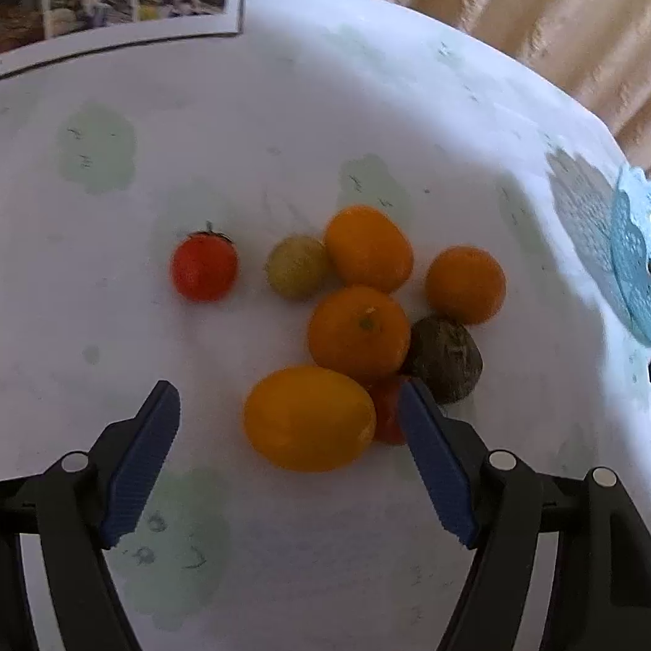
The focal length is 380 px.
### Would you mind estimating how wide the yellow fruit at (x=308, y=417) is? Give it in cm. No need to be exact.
Roughly 4 centimetres

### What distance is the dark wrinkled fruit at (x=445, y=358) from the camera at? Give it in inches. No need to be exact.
Roughly 6 inches

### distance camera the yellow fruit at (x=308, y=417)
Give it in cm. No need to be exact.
Roughly 11 centimetres

